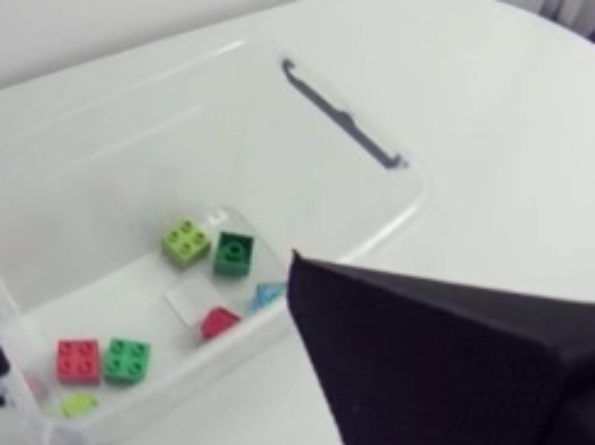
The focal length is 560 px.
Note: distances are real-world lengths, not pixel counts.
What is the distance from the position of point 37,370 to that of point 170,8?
46.7cm

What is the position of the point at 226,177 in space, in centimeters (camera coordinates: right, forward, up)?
(-6.3, 49.0, 4.0)

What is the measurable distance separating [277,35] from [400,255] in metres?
0.343

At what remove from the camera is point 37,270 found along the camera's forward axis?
15.53 inches

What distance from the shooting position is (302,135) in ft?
1.406

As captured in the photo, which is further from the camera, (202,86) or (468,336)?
(202,86)

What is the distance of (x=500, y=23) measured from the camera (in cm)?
84.6

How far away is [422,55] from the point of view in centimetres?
74.1

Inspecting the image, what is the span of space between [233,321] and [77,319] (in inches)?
5.18

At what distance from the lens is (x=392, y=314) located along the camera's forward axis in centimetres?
8.1

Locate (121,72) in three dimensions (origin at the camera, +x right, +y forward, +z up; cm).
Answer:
(-20.4, 61.1, 17.7)

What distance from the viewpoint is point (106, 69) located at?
0.609 m

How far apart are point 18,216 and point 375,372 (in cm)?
32.8

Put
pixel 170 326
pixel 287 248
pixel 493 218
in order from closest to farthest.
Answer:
1. pixel 170 326
2. pixel 287 248
3. pixel 493 218

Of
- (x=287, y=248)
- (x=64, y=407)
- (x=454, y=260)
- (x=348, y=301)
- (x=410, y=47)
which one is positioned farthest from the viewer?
(x=410, y=47)

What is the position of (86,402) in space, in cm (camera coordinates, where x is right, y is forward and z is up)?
(-14.1, 36.5, -13.4)

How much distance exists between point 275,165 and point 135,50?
0.971 ft

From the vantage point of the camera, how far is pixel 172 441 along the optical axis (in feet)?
1.301

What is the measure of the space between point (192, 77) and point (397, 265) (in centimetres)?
27.1

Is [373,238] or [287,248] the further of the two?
[287,248]

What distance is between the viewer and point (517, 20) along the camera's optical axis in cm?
86.3

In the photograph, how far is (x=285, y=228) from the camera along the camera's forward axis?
0.500 m
